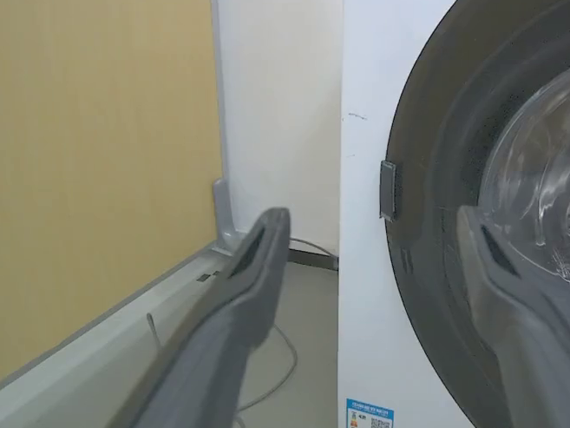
is pixel (140, 290) closer than 80 cm to the camera
(yes/no)
no
Determine whether pixel (448, 191) is positioned farther from the camera than pixel (76, 275). (yes/no)
no
need distance pixel (326, 395) to pixel (448, 191)
Give it in centimeters.
54.1
Tell me if pixel (170, 200) is farther away than pixel (326, 395). (yes/no)
yes
